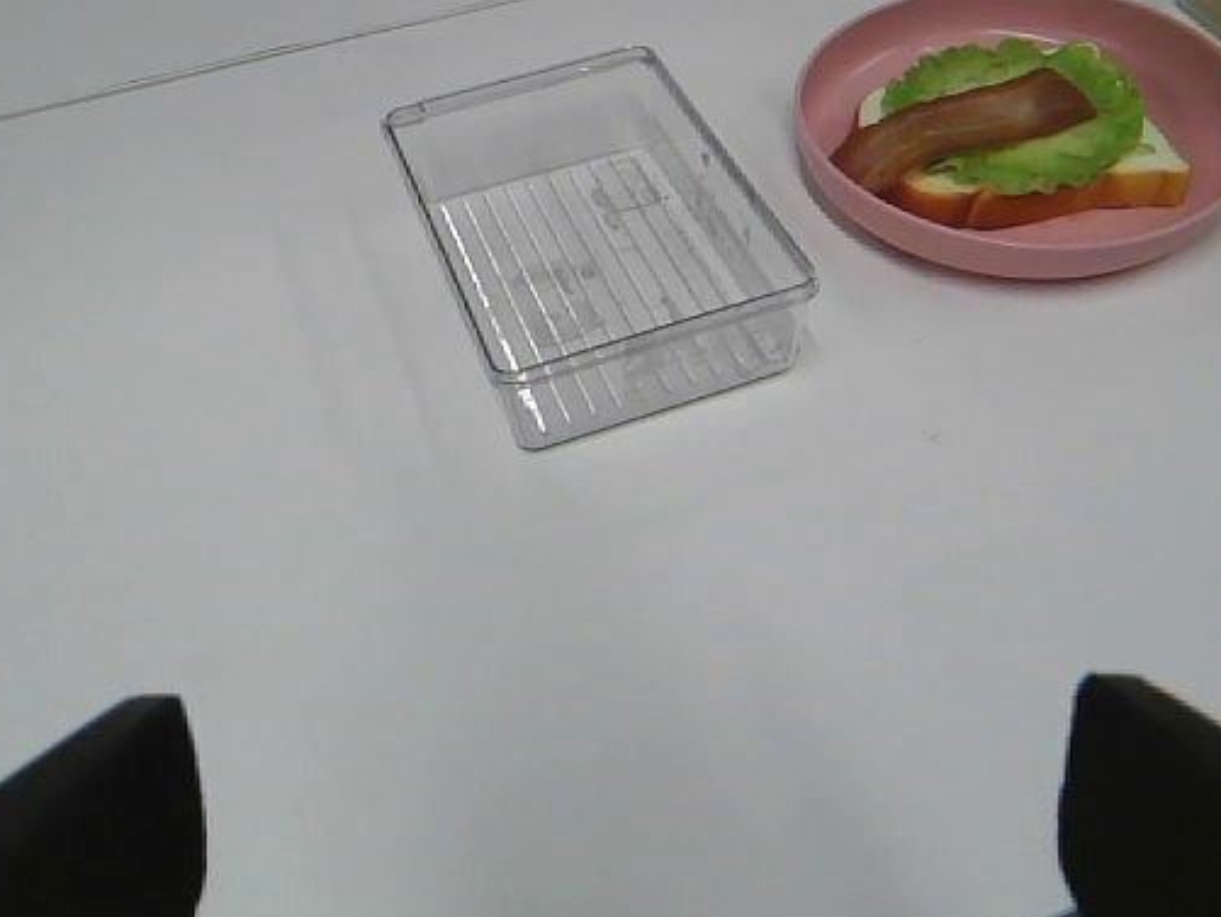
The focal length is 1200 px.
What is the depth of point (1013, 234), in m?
0.538
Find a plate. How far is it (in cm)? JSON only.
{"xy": [1200, 93], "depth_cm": 57.4}
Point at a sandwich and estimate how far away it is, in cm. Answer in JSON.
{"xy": [1010, 134], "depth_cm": 54.2}
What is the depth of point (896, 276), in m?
0.532
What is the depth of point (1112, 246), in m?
0.501
